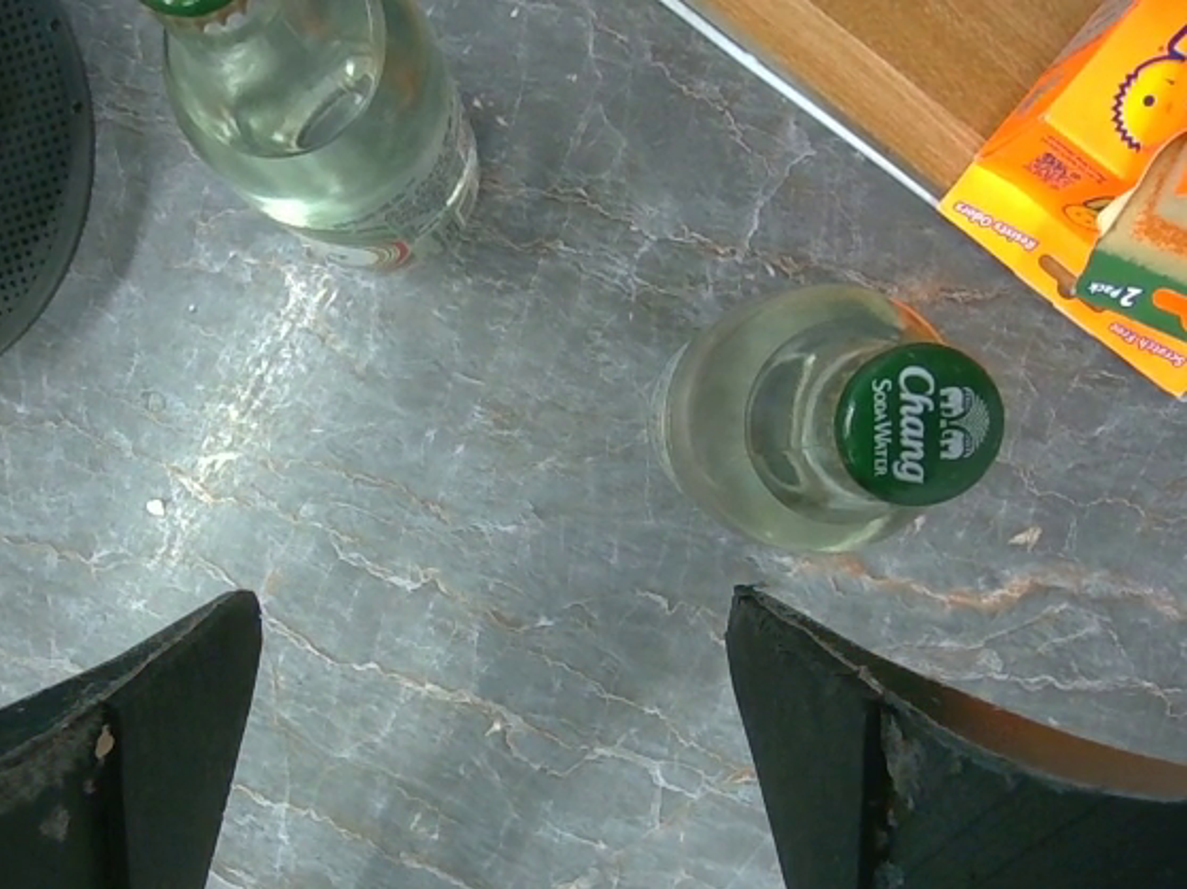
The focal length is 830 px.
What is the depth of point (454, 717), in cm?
32.3
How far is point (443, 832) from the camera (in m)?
0.329
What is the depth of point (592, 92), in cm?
29.1
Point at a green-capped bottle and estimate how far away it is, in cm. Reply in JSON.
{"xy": [820, 415], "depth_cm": 14.4}
